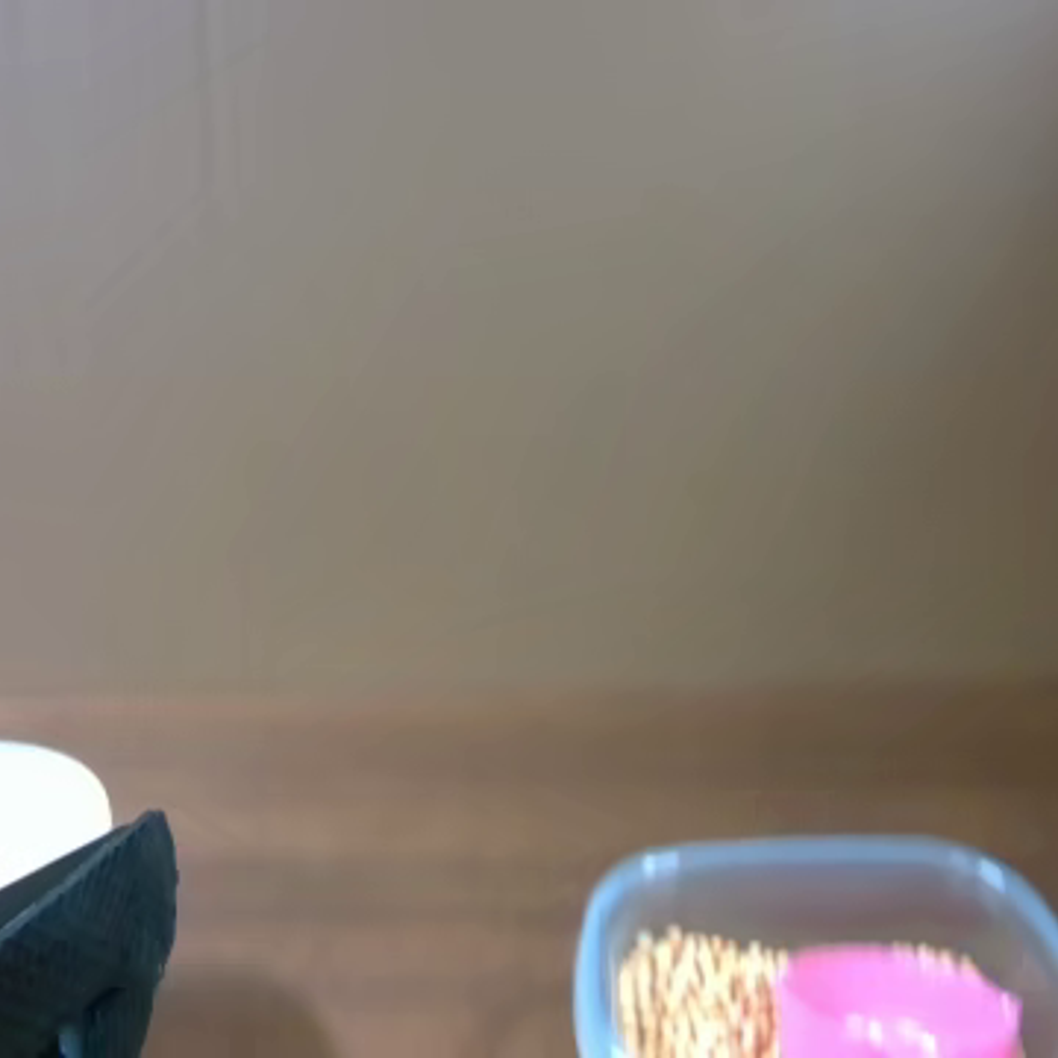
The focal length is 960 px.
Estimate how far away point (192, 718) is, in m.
0.601
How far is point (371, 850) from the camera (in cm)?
47.0
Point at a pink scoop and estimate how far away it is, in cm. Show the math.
Position in the image: (871, 1000)
Opposite edges: (777, 1002), (1018, 1002)
Apparent span = 1018 - 777 = 241 px
Actual span ~ 7.7 cm
Distance from the camera = focal length * actual span / apparent span = 960 * 7.7 / 241 = 30.7 cm
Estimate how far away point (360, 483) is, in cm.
60.2
